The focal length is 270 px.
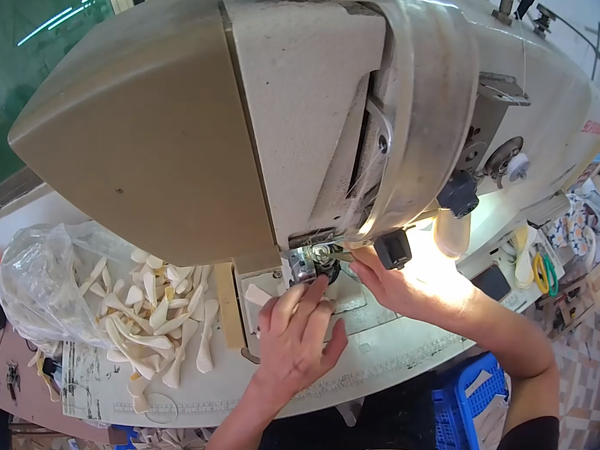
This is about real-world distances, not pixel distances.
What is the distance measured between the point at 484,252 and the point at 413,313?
1.272 feet

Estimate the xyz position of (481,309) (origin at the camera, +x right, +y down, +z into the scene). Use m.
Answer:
(0.171, 0.078, 0.198)

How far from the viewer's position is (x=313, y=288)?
0.269 metres

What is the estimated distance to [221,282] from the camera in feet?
1.505

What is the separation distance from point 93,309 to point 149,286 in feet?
0.625

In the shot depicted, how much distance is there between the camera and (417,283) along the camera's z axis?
0.211 metres

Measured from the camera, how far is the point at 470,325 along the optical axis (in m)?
0.195

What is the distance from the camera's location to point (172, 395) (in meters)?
0.337

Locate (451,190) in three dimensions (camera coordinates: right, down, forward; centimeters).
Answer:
(6.8, -1.5, 10.6)

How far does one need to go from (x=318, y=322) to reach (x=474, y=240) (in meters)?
0.284

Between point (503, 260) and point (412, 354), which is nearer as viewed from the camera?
point (412, 354)

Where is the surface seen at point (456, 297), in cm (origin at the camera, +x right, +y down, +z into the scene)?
(14.1, 6.4, 20.4)

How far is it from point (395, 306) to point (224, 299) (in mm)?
311

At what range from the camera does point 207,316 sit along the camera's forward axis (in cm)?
42.0

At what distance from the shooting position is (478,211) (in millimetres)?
302

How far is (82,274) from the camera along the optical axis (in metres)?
0.456

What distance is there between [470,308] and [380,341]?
0.768 ft

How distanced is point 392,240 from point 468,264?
427 millimetres

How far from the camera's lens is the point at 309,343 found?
0.761ft
